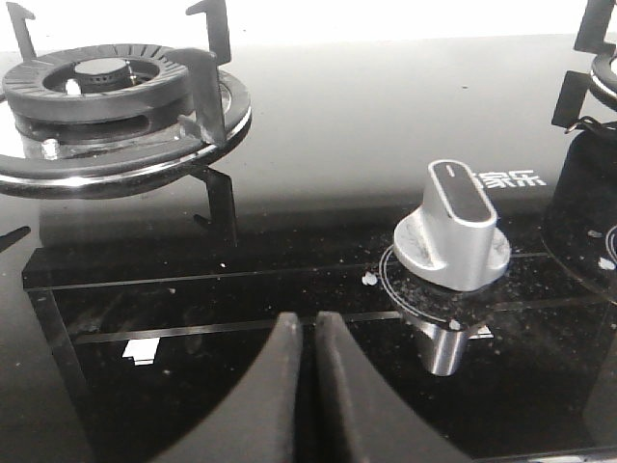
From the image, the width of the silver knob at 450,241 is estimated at 3.8cm.
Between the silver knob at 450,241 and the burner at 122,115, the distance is 19.9cm.
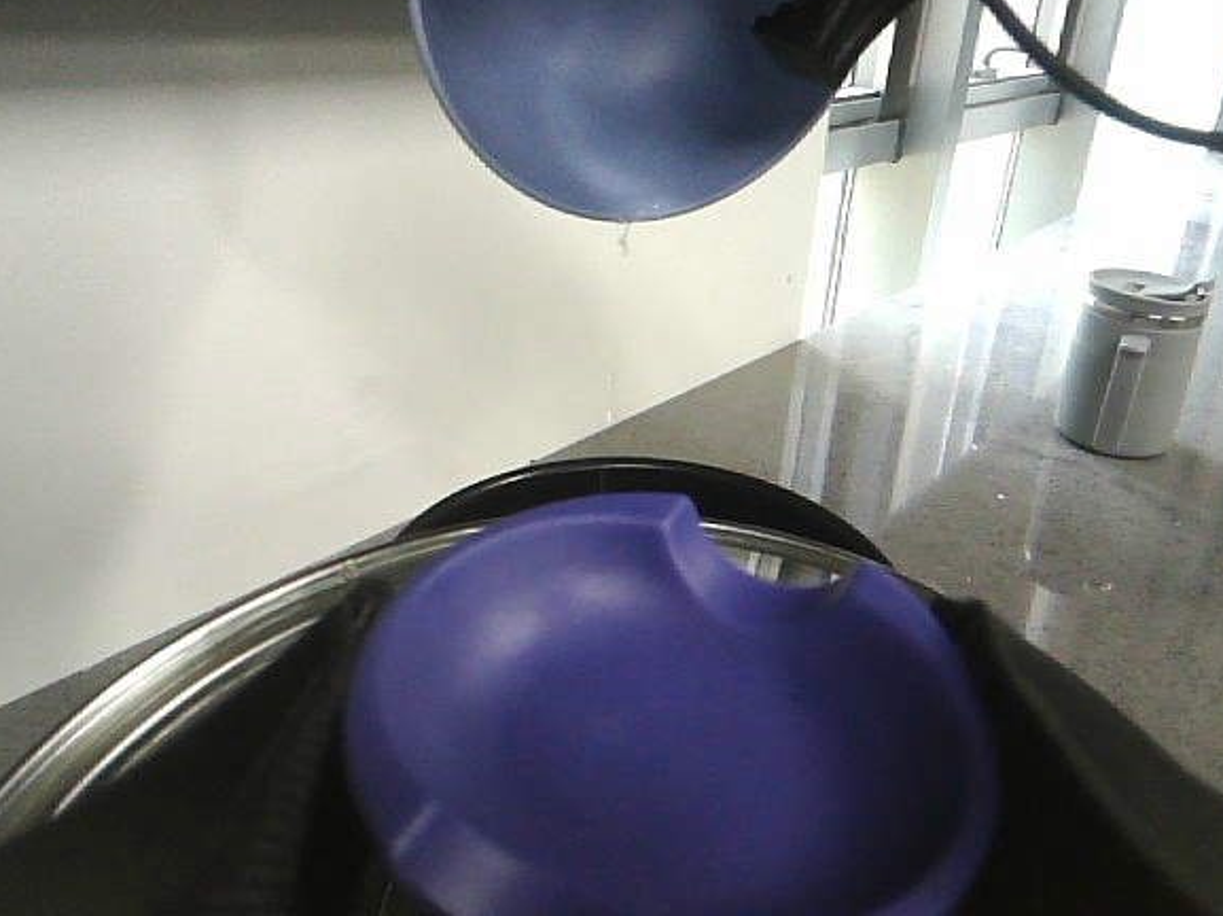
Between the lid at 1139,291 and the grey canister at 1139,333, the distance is 4.9cm.
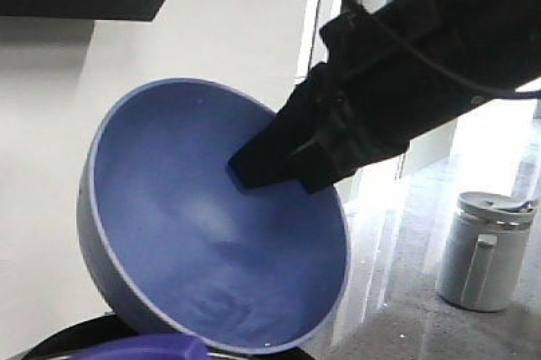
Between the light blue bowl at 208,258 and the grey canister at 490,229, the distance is 49.9cm.
